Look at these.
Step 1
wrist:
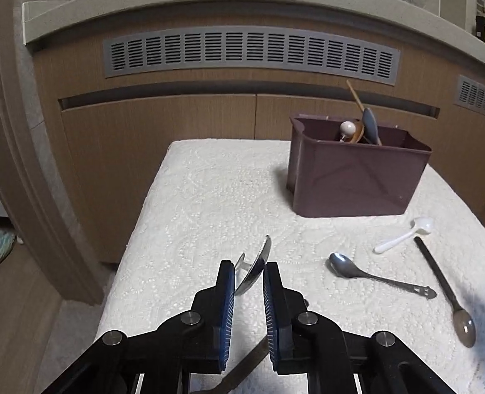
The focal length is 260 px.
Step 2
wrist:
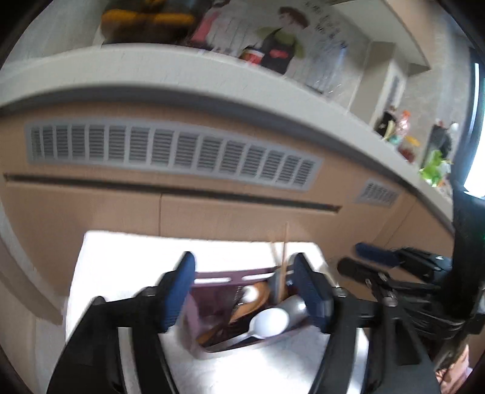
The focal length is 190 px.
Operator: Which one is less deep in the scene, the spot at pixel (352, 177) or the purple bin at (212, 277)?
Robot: the purple bin at (212, 277)
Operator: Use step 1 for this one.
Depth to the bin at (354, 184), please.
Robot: 28.5 cm
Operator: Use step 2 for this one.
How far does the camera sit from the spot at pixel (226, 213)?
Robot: 36.2 cm
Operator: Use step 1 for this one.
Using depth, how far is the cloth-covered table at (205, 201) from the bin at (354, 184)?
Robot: 19.0 cm
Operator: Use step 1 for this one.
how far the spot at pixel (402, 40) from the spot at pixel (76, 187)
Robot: 83.5 cm
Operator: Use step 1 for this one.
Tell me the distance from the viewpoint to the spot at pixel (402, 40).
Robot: 37.1 cm
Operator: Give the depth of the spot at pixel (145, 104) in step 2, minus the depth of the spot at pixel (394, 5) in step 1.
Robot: -10.7 cm
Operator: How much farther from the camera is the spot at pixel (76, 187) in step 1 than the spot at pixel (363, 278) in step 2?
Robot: 43.3 cm
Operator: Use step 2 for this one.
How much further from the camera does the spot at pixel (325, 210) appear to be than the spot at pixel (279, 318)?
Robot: 28.2 cm
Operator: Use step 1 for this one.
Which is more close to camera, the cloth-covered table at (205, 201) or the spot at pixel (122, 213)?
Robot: the cloth-covered table at (205, 201)
